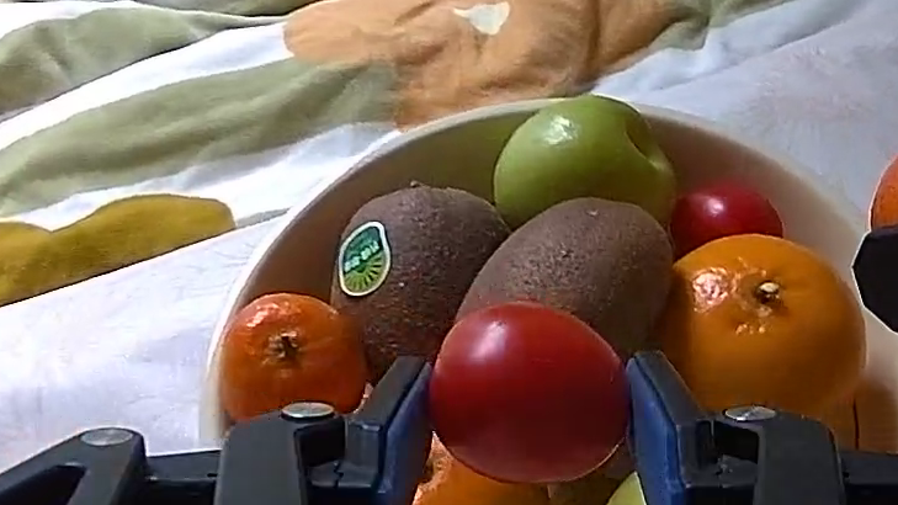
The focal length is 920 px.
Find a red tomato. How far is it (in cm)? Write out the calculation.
Location: (529, 391)
Edges: (528, 302), (528, 482)
Size in pixels = 482 - 302 = 180 px
True size: about 2.8 cm
Depth = focal length * true size / size in pixels = 920 * 2.8 / 180 = 14.3 cm
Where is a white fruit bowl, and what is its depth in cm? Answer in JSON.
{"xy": [453, 152], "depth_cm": 29.0}
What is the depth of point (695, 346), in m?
0.22
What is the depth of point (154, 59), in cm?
62.2
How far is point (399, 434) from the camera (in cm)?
11.7
